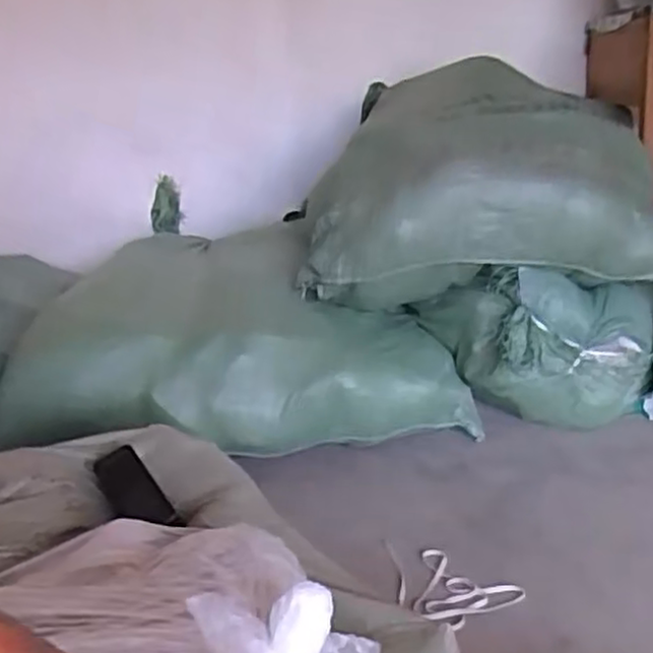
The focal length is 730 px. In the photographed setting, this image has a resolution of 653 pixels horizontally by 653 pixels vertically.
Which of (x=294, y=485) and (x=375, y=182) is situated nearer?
(x=294, y=485)

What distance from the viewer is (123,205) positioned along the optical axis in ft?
8.031

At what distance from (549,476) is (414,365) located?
347 mm

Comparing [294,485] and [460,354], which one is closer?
[294,485]

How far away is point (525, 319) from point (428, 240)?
9.69 inches

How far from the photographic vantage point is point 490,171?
1.430 metres

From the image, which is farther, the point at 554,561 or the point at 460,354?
the point at 460,354

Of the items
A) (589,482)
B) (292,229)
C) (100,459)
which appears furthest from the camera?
(292,229)

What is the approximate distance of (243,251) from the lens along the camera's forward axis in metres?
1.903

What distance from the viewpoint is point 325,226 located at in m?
1.500

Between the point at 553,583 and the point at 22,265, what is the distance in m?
1.596

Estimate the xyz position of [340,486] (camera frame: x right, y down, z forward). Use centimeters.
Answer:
(2.7, 29.4, 132.1)

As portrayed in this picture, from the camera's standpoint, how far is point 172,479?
3.087 feet

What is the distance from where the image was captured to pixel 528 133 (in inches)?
58.96

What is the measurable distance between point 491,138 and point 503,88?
21.7cm

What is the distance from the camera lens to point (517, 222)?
1412 millimetres

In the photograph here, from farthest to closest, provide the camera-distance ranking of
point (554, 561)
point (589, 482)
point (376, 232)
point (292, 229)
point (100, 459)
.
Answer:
point (292, 229), point (376, 232), point (589, 482), point (554, 561), point (100, 459)

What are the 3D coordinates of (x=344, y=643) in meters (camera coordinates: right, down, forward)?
(0.014, 0.236, 0.529)

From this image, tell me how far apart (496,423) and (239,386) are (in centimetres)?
56.8

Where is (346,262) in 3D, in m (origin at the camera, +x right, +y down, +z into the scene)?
(0.041, -0.123, 1.425)

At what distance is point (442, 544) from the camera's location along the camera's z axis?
1.140m

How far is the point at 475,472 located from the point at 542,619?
1.476 feet

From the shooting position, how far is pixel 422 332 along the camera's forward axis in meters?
1.528
